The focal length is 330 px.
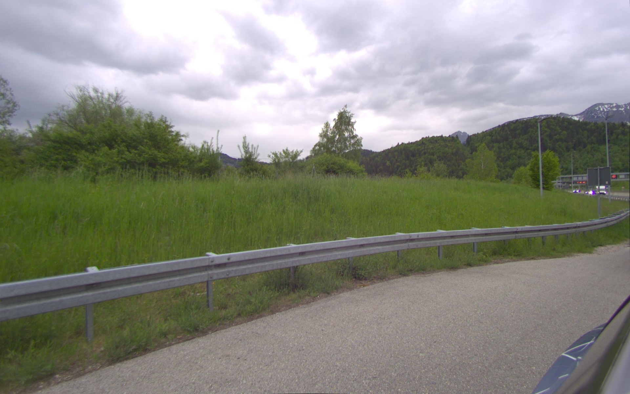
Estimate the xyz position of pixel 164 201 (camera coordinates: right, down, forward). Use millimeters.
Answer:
(-3365, 179, 7511)

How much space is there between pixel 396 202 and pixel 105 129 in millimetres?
11104

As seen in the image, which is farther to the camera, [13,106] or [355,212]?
[13,106]

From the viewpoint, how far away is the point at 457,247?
7.84 metres

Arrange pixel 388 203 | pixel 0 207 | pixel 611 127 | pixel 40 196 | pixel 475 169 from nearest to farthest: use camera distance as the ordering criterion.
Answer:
pixel 0 207
pixel 40 196
pixel 388 203
pixel 611 127
pixel 475 169

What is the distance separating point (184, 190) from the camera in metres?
8.46

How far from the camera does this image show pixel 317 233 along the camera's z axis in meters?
8.42

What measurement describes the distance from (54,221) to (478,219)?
12.6 metres

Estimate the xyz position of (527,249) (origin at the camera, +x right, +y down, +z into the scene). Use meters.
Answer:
(5.83, 1.44, 8.77)

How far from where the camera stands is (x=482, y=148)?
5931cm

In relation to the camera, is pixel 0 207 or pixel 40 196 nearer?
pixel 0 207

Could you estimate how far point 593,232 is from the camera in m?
12.7

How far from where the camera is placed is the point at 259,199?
962 centimetres

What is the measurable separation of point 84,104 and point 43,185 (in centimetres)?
590

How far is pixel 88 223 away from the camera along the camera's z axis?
6.24 meters

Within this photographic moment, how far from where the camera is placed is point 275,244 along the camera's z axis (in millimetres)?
7376

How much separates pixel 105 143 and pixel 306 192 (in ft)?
26.3

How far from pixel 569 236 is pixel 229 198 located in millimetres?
10993

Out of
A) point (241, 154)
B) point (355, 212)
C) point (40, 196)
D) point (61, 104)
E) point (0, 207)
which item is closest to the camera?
point (0, 207)

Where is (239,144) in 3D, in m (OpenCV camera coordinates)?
(-3.59, -2.34, 16.34)

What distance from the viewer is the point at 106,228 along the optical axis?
6.00m

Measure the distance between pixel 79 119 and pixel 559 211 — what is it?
21.7 metres

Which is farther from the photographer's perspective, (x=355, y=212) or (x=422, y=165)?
(x=422, y=165)
